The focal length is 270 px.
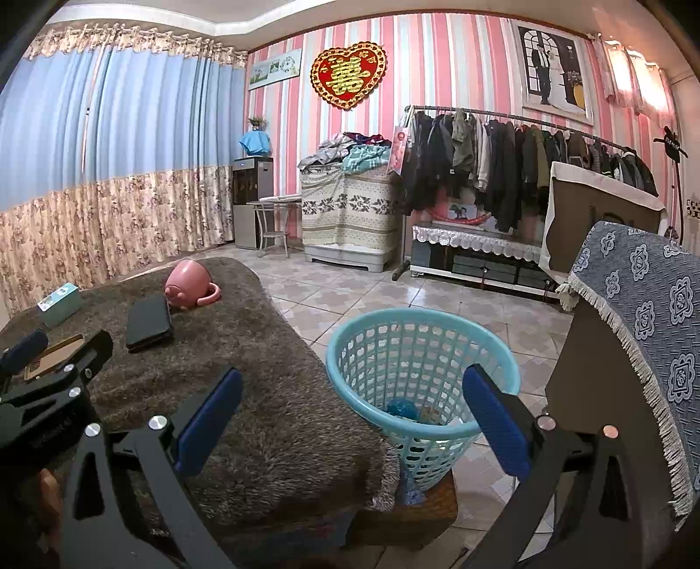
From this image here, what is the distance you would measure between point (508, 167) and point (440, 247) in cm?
79.3

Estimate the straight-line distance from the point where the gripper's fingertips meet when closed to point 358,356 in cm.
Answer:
28.3

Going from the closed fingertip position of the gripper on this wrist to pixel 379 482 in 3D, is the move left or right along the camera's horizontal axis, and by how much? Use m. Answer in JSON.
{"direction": "right", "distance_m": 0.024}

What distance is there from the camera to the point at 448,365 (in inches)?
16.93

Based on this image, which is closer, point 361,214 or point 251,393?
point 251,393

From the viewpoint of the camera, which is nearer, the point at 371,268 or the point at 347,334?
the point at 347,334

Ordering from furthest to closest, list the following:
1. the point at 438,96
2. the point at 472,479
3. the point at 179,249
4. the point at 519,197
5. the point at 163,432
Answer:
the point at 179,249, the point at 438,96, the point at 519,197, the point at 472,479, the point at 163,432

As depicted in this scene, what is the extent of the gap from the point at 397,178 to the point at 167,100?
241.8 cm

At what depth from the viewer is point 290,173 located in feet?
8.824

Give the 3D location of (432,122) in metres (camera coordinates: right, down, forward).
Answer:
(0.579, -1.158, 1.587)

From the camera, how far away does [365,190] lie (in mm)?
1945

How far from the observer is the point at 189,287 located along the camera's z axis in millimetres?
396

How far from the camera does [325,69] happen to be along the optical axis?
2.104m

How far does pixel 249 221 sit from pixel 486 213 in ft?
7.696

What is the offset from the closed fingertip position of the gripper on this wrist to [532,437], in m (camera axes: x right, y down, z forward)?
(0.053, 0.009, -0.071)

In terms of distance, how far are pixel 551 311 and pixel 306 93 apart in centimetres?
300.7

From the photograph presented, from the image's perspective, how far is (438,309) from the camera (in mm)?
1570

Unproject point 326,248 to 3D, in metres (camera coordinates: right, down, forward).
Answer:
(-0.204, -0.324, 2.242)

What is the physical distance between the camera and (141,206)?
1.907m

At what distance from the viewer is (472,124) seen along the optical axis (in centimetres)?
148.8

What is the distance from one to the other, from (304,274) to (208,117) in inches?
83.66

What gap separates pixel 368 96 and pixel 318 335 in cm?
218.8

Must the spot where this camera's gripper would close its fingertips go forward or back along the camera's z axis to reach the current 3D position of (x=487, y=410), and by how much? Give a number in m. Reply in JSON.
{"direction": "back", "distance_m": 0.047}

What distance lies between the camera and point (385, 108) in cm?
205.8

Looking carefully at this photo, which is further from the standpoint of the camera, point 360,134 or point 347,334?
point 360,134

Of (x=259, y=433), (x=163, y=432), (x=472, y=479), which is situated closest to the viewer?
(x=163, y=432)

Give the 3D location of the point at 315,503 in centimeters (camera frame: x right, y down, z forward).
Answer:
(-2.9, 17.8, 16.9)
